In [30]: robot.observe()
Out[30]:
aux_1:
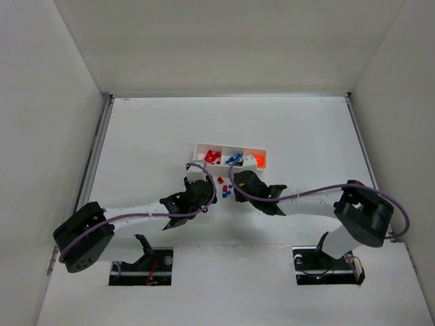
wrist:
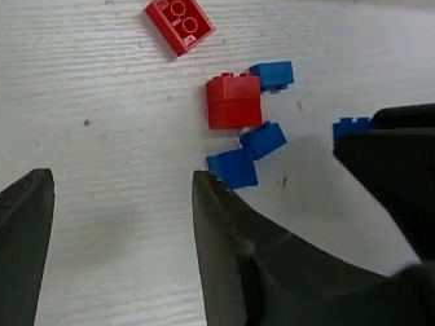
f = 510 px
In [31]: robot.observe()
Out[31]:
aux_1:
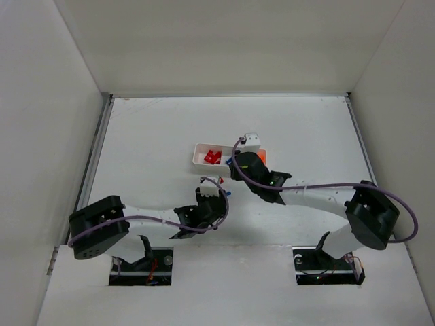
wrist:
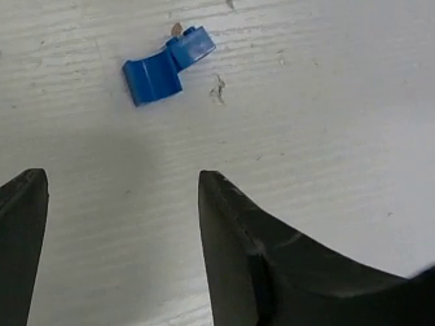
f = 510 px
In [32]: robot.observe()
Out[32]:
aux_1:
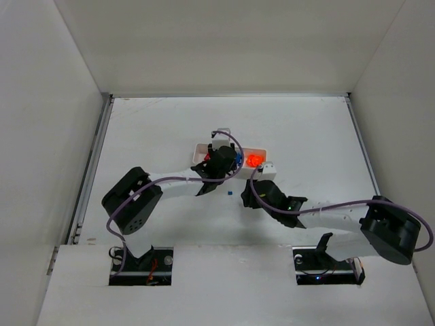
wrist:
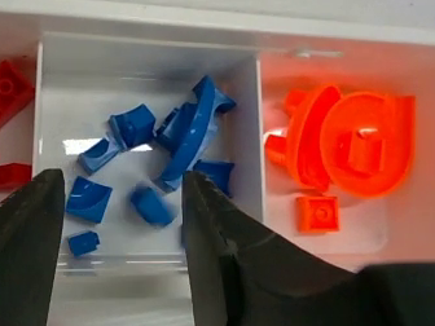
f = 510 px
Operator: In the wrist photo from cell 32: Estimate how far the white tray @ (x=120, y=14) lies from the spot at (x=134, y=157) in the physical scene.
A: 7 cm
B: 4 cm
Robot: A
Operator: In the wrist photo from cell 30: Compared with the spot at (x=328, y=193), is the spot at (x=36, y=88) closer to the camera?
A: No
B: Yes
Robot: B
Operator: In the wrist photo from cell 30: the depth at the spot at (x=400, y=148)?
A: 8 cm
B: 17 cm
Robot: B
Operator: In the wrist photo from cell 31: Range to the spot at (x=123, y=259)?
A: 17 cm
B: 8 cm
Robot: A
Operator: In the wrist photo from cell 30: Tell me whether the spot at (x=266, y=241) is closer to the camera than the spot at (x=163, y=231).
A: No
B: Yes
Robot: B
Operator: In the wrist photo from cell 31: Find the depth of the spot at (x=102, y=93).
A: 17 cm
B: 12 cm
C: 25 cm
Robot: A
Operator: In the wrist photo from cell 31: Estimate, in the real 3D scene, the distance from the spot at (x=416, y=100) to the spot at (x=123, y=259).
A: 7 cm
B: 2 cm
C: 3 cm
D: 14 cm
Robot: D
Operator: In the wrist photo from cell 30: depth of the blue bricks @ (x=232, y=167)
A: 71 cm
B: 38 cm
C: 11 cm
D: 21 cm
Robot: D
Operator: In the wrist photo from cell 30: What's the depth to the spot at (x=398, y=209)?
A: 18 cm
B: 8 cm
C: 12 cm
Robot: A
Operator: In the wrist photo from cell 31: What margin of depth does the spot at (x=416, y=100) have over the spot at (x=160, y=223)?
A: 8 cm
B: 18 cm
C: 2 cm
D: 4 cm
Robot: D
